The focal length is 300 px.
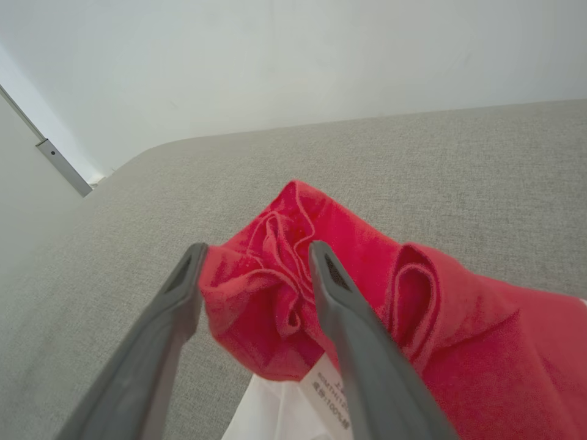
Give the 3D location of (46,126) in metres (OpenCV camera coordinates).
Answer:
(-0.838, -0.322, 0.962)

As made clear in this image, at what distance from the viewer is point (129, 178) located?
0.480 meters

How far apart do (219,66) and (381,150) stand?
447 millimetres

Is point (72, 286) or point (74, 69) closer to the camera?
point (72, 286)

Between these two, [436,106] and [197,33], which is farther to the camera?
[197,33]

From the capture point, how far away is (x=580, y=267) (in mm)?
148

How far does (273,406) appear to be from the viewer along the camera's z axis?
0.466 feet

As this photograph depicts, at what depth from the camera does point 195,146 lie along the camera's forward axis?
18.70 inches

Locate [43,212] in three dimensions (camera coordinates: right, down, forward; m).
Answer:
(-0.834, -0.029, 0.931)

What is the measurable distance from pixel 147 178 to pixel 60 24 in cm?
57.1

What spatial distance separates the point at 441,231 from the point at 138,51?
72.0 cm

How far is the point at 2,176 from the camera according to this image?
84.3 centimetres

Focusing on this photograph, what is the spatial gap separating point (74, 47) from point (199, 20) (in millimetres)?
403

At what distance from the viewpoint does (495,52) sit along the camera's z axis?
42.2cm

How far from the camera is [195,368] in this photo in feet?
0.577

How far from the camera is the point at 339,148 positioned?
307 millimetres

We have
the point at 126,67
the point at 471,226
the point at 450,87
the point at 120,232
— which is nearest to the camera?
the point at 471,226

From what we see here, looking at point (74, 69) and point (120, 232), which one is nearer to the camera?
point (120, 232)

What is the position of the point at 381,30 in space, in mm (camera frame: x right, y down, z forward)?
(125, -271, 457)

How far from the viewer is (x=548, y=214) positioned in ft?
0.576

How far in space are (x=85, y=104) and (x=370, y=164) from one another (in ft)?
3.002

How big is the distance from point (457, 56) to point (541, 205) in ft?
1.141

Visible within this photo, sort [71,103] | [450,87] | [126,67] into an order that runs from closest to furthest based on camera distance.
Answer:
1. [450,87]
2. [126,67]
3. [71,103]
